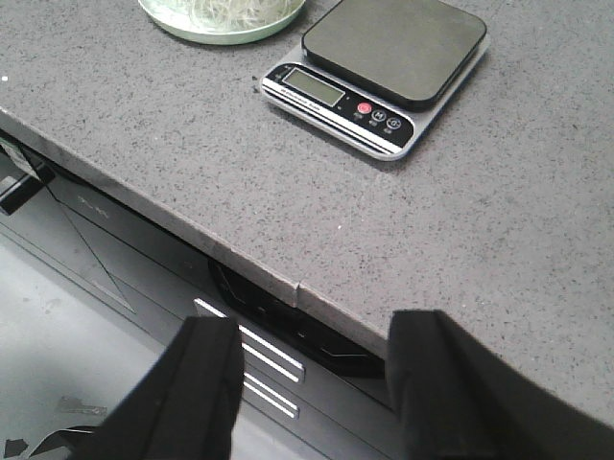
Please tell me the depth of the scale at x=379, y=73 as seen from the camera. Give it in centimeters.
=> Somewhere near 41.1cm.
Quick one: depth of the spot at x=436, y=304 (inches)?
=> About 13.2in.
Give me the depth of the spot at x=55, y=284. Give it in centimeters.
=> The depth is 122.1cm.
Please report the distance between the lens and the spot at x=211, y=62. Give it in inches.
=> Close to 18.1in.
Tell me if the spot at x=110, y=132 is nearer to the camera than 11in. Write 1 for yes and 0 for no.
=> 0
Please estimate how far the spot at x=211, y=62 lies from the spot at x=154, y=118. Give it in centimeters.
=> Approximately 8.6cm.
